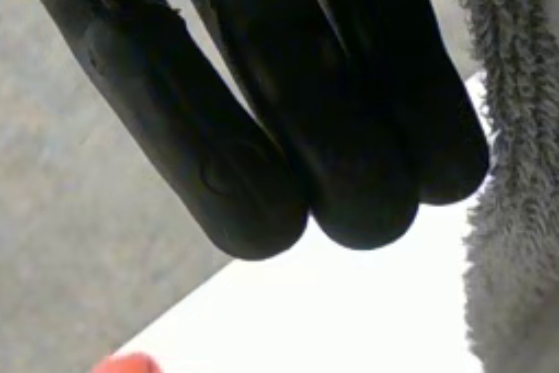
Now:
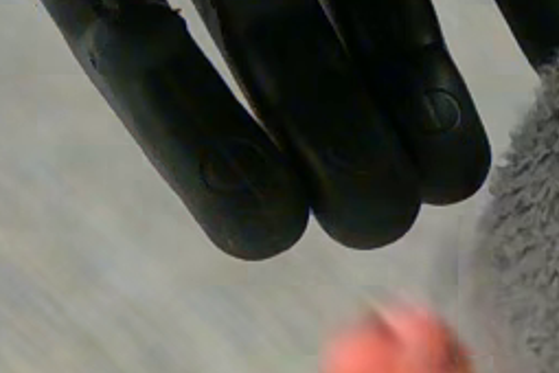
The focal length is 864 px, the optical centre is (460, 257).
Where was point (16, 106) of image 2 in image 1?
out of view
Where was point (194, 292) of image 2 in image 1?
out of view
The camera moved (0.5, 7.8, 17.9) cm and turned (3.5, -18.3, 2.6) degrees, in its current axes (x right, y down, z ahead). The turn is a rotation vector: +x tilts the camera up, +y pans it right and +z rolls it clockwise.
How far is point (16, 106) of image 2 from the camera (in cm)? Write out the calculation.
Same point in image 1: out of view, so can't triangulate
Estimated depth ≈ 48.7 cm
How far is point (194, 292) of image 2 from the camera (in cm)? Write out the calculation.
Same point in image 1: out of view, so can't triangulate
Estimated depth ≈ 53.1 cm
